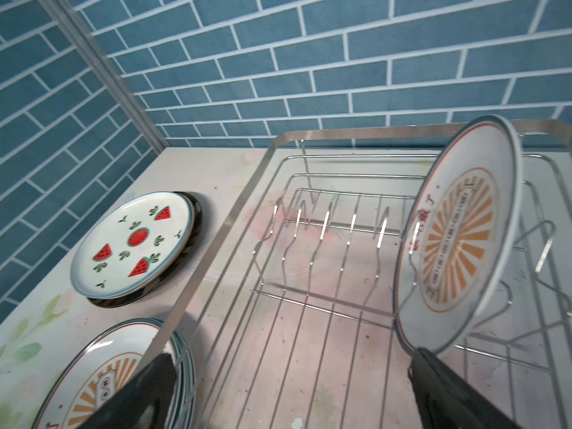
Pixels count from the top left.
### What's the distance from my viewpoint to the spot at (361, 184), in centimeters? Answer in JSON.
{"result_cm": 40}

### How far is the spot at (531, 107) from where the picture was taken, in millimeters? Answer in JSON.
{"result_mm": 337}

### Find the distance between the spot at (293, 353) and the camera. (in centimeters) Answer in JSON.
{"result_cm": 27}

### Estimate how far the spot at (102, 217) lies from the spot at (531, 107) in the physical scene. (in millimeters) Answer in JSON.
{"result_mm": 814}

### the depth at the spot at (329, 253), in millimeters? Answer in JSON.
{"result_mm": 337}

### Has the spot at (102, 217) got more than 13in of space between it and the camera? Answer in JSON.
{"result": true}

